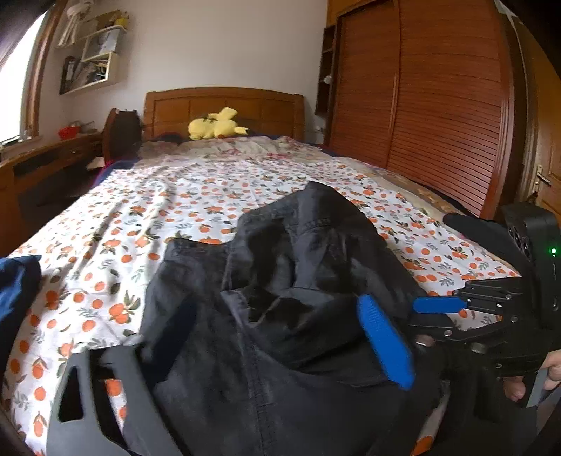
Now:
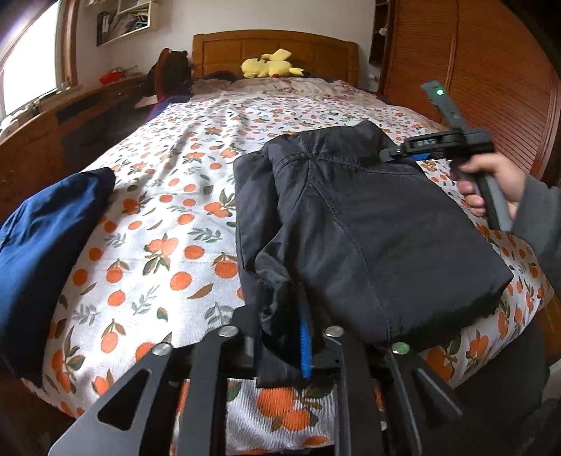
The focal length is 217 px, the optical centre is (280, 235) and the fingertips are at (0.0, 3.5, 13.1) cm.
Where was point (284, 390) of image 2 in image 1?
out of view
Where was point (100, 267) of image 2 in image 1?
[27, 361]
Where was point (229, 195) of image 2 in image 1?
[131, 296]
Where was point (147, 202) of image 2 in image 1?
[65, 297]
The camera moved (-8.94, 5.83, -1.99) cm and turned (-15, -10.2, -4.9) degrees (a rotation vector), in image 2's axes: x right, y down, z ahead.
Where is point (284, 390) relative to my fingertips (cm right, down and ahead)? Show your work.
Match in image 1: out of view, so can't triangulate
Depth ≈ 11.7 cm
Right of the camera ≈ 0.3 cm
Down from the camera ≈ 10.2 cm
From the fingertips = (right, down, depth) - fingertips = (0.3, 10.2, 11.7) - (0.0, 3.5, 13.1) = (0.3, 6.7, -1.4) cm
If I closed now, would that point be between the fingertips? no
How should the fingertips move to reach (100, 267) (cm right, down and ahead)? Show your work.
Match in image 1: (27, 361)
Lens distortion: too large to triangulate
Depth ≈ 17.6 cm
Right of the camera ≈ -20.0 cm
Down from the camera ≈ 3.6 cm
From the fingertips = (right, down, depth) - fingertips = (-20.0, 3.6, 17.6) - (0.0, 3.5, 13.1) = (-20.0, 0.1, 4.5) cm
If I closed now, would that point be between the fingertips? no
